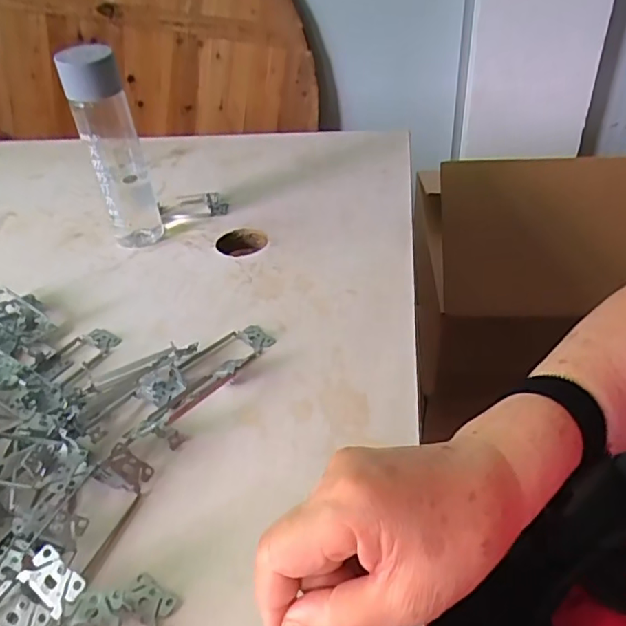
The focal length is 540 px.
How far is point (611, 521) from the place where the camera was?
0.362 m

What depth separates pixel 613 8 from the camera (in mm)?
1214

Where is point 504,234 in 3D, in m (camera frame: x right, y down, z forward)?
(0.393, -0.162, 1.114)

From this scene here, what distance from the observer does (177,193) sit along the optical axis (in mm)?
706

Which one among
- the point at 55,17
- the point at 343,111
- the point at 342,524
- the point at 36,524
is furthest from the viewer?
the point at 343,111

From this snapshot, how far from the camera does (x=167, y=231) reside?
64.8 centimetres

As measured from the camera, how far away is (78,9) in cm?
133.0

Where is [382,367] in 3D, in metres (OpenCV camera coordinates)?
(0.057, 0.045, 0.445)

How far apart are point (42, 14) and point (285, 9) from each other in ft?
1.928

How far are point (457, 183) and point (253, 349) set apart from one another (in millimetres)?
712

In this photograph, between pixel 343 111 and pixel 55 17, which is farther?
pixel 343 111

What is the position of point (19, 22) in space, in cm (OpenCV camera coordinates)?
(-71.9, -71.3, 133.0)

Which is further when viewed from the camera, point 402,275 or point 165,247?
point 165,247

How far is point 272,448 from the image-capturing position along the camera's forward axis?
39.1 centimetres

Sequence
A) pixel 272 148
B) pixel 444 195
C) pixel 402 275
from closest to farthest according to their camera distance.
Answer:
pixel 402 275 → pixel 272 148 → pixel 444 195

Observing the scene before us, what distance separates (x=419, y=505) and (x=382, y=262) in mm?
356

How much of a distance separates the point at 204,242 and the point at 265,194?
133 millimetres

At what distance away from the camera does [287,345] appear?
47.2 centimetres

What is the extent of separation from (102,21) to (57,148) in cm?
69.0

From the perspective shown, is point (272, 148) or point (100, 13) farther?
point (100, 13)

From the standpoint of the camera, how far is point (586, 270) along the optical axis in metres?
1.134

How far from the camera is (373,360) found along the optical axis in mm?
453

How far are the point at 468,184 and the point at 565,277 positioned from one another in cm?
31.4
